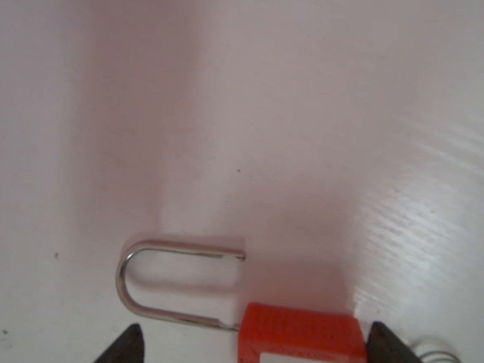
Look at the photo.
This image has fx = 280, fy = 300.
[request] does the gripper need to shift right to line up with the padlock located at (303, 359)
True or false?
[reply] true
